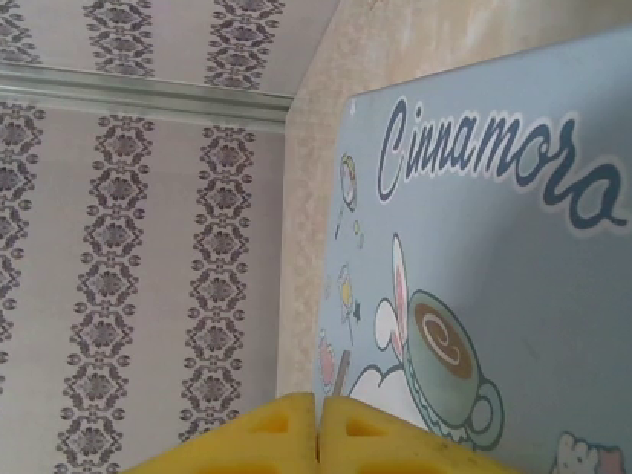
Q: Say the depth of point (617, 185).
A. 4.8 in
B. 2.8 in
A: B.
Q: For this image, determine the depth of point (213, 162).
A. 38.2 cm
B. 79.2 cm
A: B.
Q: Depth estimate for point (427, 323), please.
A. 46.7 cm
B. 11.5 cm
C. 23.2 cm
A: B.
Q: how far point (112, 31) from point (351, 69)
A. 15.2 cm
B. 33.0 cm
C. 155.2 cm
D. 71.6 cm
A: B.
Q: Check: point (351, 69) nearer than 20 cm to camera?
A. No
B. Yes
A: A.
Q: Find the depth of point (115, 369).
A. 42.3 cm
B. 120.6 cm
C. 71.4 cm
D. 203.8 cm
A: C.
